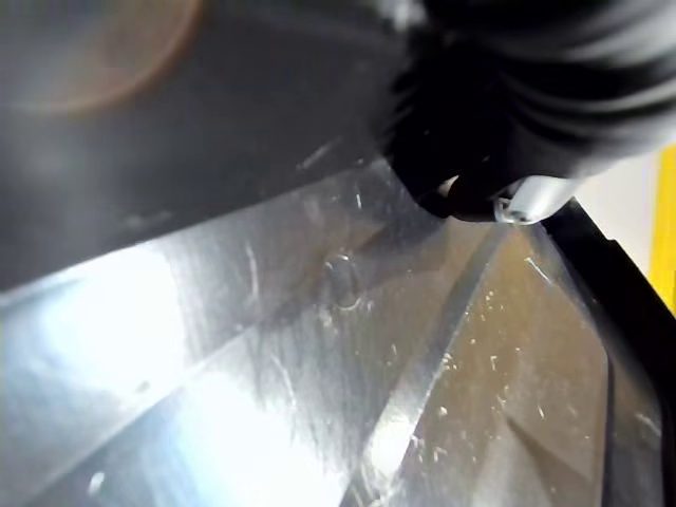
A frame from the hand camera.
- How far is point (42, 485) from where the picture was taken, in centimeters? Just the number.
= 7.3
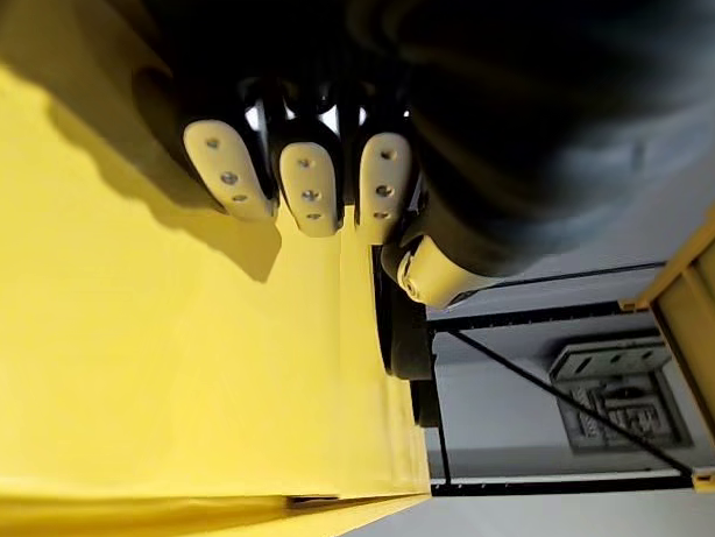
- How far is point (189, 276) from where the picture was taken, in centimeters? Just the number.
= 9.1
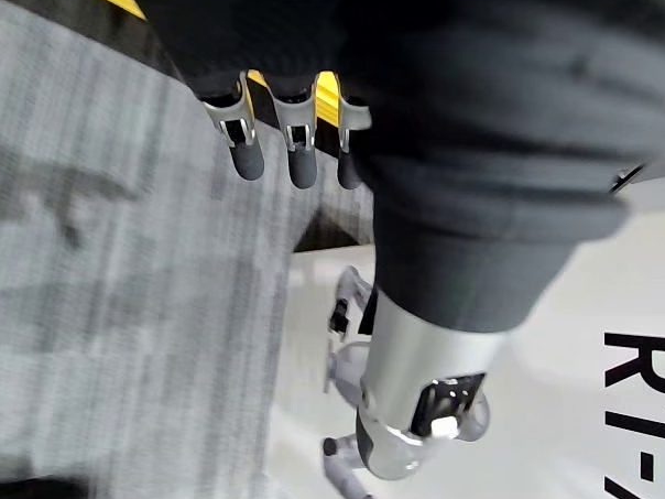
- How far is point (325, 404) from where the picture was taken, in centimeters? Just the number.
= 52.1
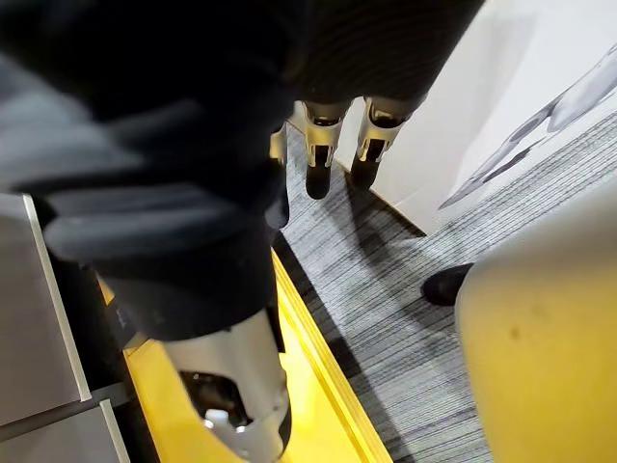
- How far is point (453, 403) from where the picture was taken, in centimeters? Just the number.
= 52.3
